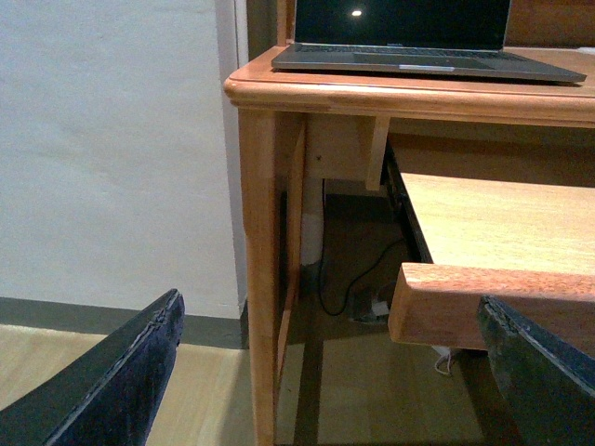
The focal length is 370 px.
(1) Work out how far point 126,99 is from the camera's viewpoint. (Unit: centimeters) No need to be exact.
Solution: About 64cm from the camera.
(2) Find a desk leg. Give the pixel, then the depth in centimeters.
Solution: 258,280, 46cm
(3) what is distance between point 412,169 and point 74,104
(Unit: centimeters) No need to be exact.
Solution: About 60cm.
